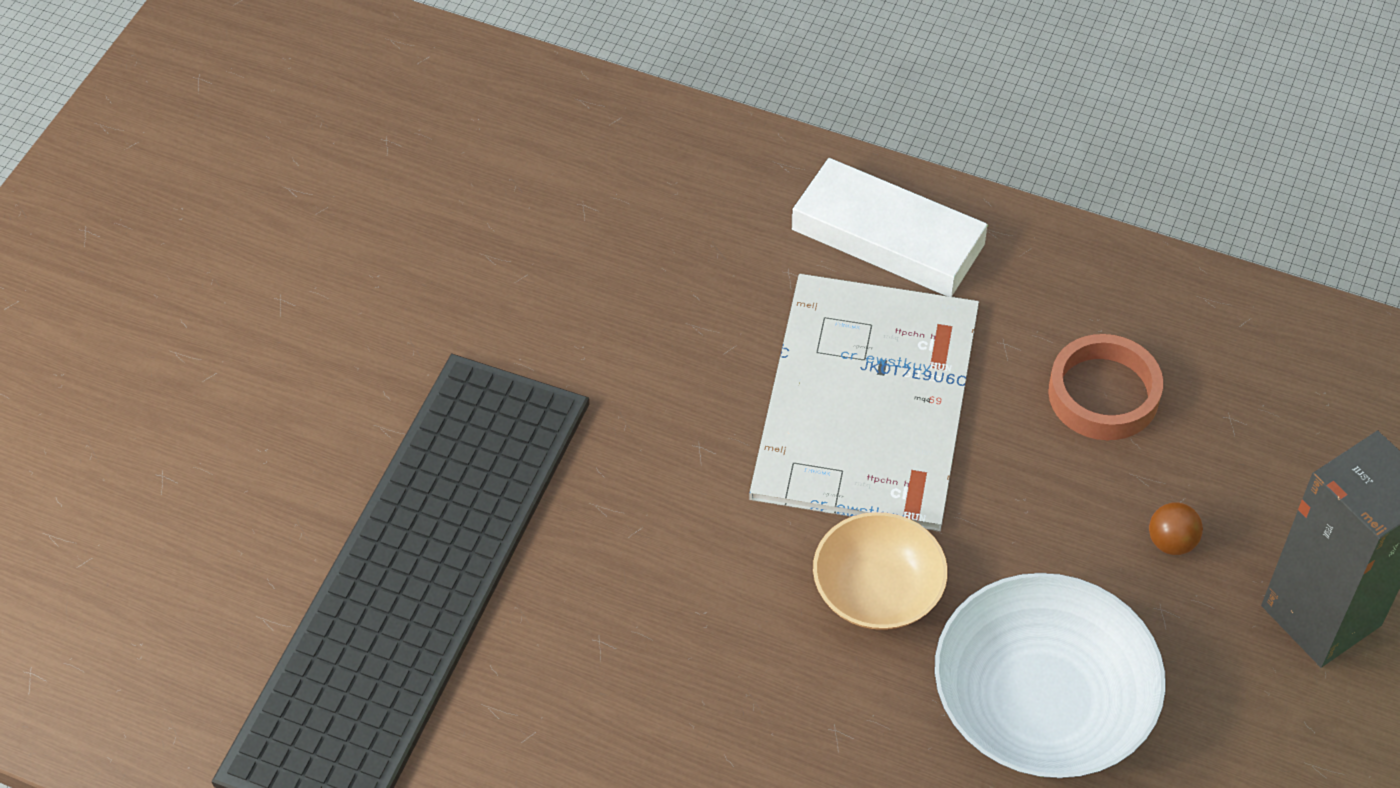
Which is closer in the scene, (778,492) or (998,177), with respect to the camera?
(778,492)

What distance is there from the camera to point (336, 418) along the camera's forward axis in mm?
1948

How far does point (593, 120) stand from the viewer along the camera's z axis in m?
2.140

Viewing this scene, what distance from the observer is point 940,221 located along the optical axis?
2.026 metres

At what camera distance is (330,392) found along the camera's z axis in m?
1.964

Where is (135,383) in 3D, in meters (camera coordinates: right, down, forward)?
(-0.489, -0.009, 1.971)

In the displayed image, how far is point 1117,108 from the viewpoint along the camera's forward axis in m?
3.138

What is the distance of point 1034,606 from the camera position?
5.941ft

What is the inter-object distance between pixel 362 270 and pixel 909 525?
55.5 cm

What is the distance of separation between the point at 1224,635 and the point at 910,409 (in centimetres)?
32.2

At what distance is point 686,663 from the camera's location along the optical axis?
180.9 cm

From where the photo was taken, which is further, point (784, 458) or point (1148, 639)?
point (784, 458)

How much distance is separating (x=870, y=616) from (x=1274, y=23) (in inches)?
67.23

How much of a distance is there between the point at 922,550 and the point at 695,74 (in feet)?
4.812

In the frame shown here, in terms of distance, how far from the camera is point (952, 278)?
1.992 meters

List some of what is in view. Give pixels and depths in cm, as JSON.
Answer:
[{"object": "box", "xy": [889, 227], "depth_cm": 202.3}, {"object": "bowl", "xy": [1050, 675], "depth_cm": 179.5}]

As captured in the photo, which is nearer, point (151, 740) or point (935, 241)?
point (151, 740)

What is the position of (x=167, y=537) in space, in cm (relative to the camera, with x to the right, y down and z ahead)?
(-44.1, 11.9, 188.2)
